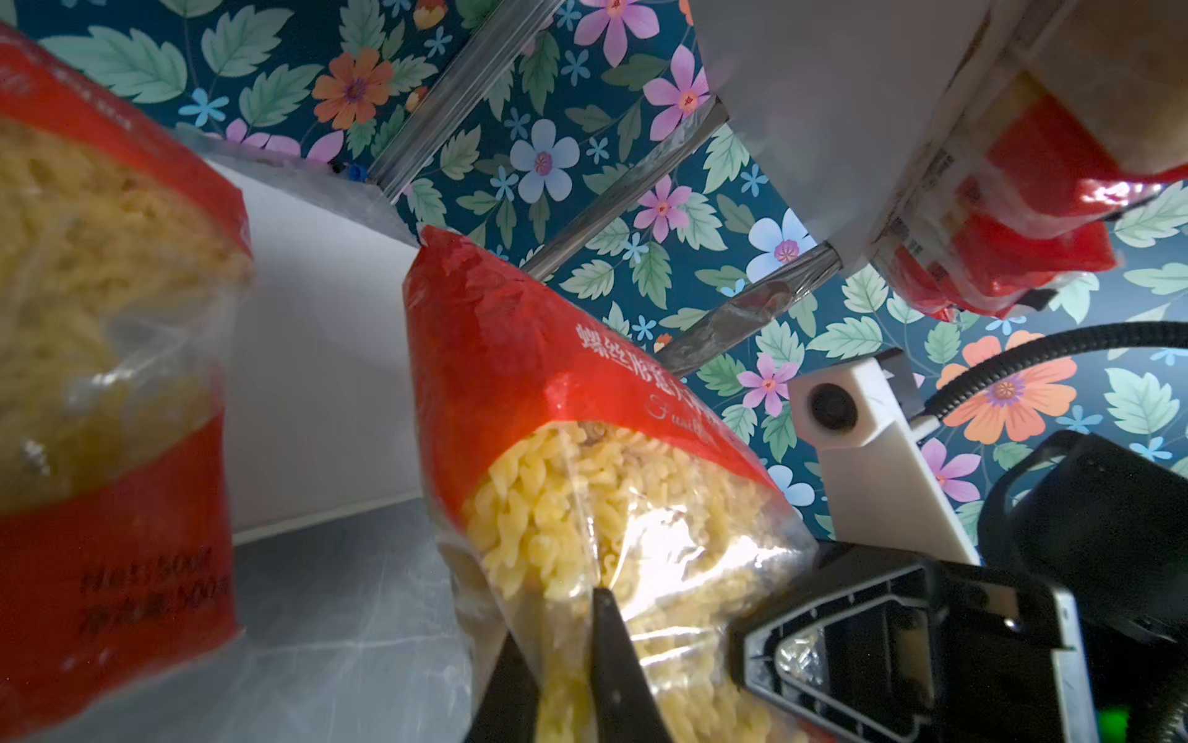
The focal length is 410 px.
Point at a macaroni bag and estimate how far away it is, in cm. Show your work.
Location: (125, 259)
Endpoints: (125, 103), (125, 682)
Apparent size = 682 − 103 = 579 px
Physical size ≈ 18.0 cm
Distance = focal length × physical size / apparent size = 410 × 18.0 / 579 = 12.7 cm
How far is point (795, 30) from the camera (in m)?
0.190
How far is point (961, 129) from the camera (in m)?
0.148
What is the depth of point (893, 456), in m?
0.170
